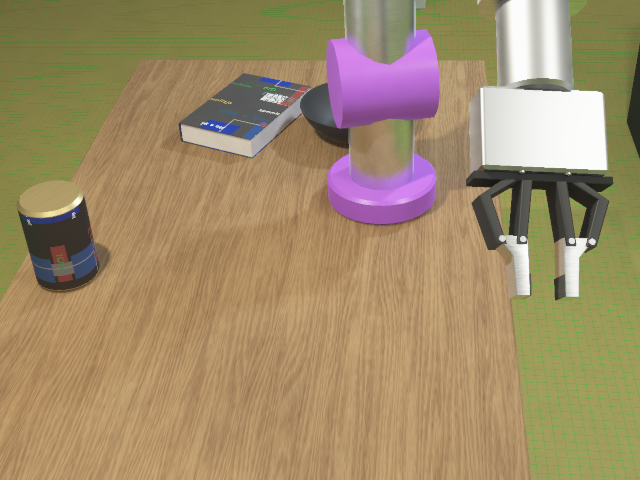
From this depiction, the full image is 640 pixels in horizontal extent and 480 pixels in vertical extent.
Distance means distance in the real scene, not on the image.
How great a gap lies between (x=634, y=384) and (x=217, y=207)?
1.07m

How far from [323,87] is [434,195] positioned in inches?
11.54

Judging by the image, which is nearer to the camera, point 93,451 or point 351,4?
point 93,451

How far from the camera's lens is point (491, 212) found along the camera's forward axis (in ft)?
2.18

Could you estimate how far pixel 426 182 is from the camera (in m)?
1.19

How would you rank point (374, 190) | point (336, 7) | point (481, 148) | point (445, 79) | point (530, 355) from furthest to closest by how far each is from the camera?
point (336, 7) > point (530, 355) > point (445, 79) > point (374, 190) > point (481, 148)

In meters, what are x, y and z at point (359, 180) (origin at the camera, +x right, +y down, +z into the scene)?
(0.050, -0.075, 1.183)

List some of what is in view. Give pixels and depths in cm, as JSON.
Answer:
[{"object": "book", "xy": [244, 115], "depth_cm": 136.2}]

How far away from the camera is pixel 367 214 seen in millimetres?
1166

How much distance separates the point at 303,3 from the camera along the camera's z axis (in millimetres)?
3643

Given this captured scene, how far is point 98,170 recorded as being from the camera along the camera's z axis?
1.31 m

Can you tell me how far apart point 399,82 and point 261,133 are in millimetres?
303

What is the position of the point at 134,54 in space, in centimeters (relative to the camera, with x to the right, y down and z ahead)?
(-65.2, -65.2, 331.8)

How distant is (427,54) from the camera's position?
108.7 cm

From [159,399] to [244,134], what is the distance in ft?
1.60

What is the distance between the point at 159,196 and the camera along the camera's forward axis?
1.25 metres

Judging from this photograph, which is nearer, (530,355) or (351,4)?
(351,4)

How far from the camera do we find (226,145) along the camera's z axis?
1.33 m
